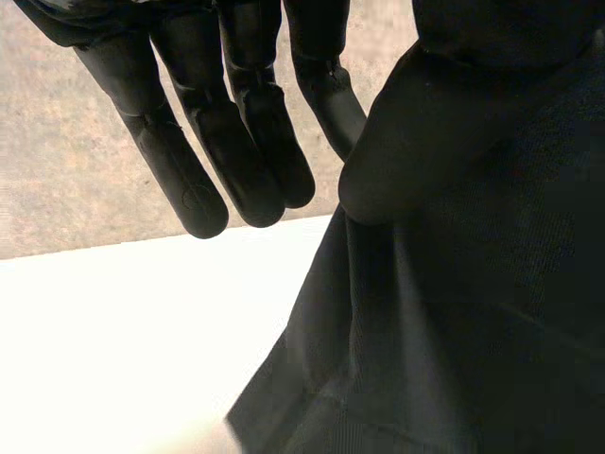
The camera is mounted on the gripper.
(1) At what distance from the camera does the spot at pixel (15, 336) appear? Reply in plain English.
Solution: Looks like 0.387 m.
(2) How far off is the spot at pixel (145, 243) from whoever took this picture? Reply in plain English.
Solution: Close to 0.626 m.
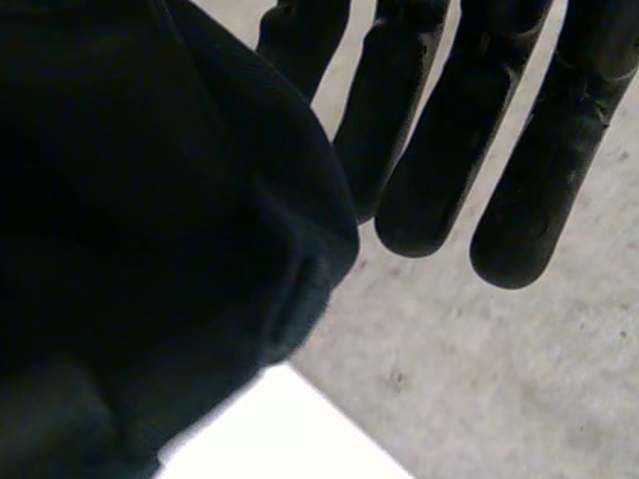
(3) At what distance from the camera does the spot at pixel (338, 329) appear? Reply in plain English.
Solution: Looks like 0.697 m.
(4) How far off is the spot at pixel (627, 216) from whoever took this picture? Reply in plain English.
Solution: Close to 0.590 m.
